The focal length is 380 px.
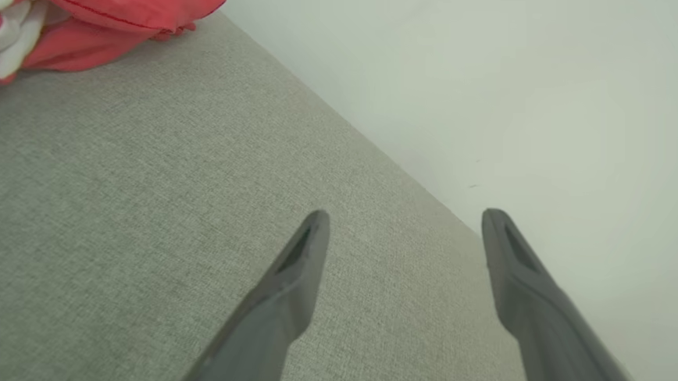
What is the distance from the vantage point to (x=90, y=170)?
20.3cm

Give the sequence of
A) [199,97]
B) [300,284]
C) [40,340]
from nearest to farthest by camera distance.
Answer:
[300,284] < [40,340] < [199,97]

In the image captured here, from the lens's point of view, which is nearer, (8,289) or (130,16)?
(8,289)

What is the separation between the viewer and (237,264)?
0.22m

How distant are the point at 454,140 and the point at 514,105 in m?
0.11

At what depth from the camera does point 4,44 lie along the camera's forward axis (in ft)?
0.60

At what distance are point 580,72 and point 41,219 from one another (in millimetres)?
618

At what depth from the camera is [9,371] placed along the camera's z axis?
0.14m

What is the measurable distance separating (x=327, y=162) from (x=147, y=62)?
149mm

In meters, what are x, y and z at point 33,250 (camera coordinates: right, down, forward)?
(-0.124, 0.025, 0.169)

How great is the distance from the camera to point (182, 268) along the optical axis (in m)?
0.20

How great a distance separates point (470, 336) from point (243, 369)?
293 millimetres

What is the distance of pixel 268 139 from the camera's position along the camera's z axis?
0.31m

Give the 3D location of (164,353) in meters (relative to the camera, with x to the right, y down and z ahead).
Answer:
(-0.076, 0.071, 0.172)

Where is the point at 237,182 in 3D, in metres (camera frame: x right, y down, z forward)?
(-0.065, -0.005, 0.256)

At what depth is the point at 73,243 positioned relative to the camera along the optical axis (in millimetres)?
179

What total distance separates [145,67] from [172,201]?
0.11 m

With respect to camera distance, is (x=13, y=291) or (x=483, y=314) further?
(x=483, y=314)

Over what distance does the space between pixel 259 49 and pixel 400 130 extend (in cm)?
25.7

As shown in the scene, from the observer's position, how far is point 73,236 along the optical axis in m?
0.18

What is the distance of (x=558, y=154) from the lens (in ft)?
1.89

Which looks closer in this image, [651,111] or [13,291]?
[13,291]

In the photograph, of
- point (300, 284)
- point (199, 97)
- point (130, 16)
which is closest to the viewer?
point (300, 284)
